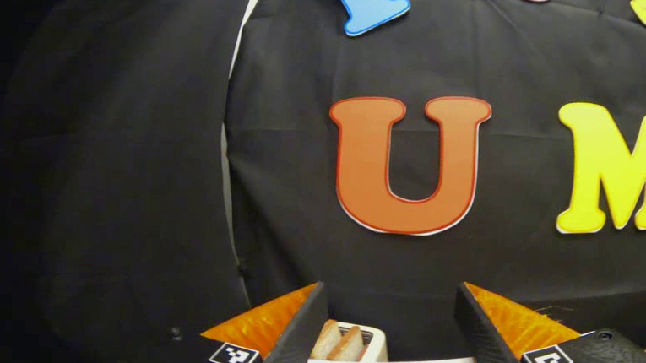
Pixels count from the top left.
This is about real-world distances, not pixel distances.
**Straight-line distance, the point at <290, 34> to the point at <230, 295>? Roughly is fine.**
0.75 m

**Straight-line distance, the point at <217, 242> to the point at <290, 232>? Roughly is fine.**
0.20 m

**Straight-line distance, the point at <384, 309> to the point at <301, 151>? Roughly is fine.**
0.41 m

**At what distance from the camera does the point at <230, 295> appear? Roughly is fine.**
0.62 m

